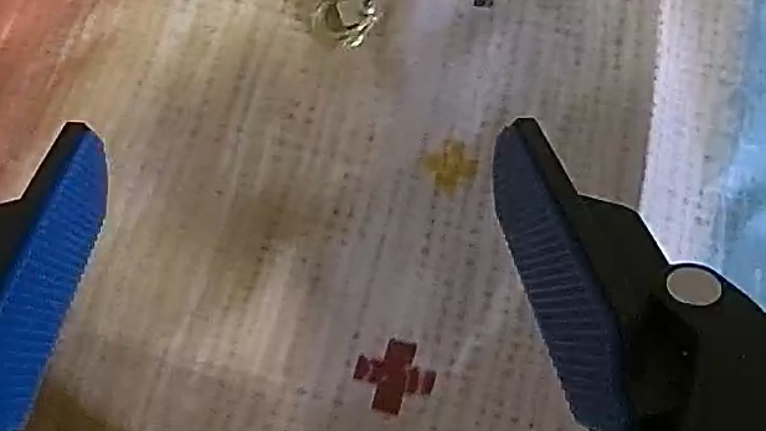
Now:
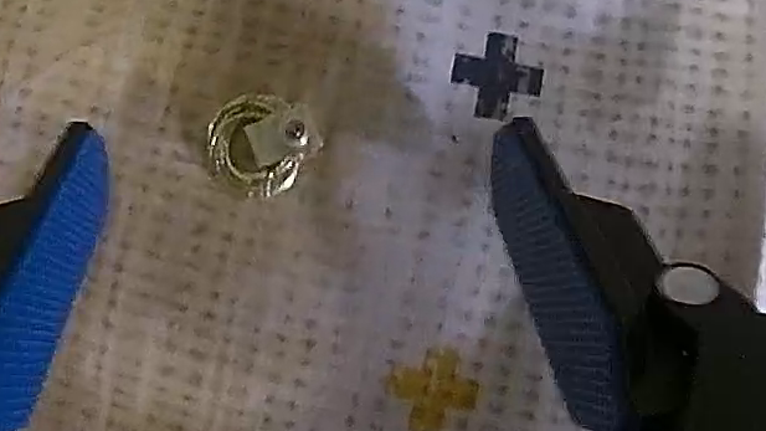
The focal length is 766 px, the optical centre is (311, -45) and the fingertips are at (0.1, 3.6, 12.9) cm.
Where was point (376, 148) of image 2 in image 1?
[414, 18]
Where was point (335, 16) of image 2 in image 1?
out of view
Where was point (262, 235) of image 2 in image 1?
[343, 70]
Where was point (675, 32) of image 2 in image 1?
out of view
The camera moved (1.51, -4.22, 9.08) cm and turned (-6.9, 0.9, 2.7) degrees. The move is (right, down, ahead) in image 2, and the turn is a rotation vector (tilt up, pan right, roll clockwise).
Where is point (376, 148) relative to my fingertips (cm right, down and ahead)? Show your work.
Same point in image 1: (414, 18)
Lens distortion: small
Corrected for the turn = (414, 18) rotated by (6.9, -0.9, -2.7) degrees = (402, -79)
Disparity in y = -79 - 148 = -227 px
Pixels from centre = -79 - (-45) = -34 px
Depth = (focal length * move down - pixels from centre * move ahead) / disparity = (766 * (-4.22) - (-34) * 9.08) / (-227) = (-3232.52 - (-308.72)) / (-227) = -2923.8 / (-227) = 12.9 cm
Right of the camera = (x - centre x) * depth / focal length = (376 - 311) * 12.9 / 766 = 1.1 cm
Down from the camera = (y - centre y) * depth / focal length = (148 - (-45)) * 12.9 / 766 = 3.3 cm
Offset = (right, down, depth) - fingertips = (1.1, 3.3, 12.9) - (0.1, 3.6, 12.9) = (1.0, -0.3, 0.0) cm
Between the fingers? yes
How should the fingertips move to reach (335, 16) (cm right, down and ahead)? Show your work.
Same point in image 1: out of view, so can't triangulate
Depth ~ 14.0 cm
Right of the camera = (x - centre x) * depth / focal length = (335 - 311) * 14.0 / 766 = 0.4 cm
Down from the camera = (y - centre y) * depth / focal length = (16 - (-45)) * 14.0 / 766 = 1.1 cm
Offset = (right, down, depth) - fingertips = (0.4, 1.1, 14.0) - (0.1, 3.6, 12.9) = (0.3, -2.5, 1.1) cm
Between the fingers? no
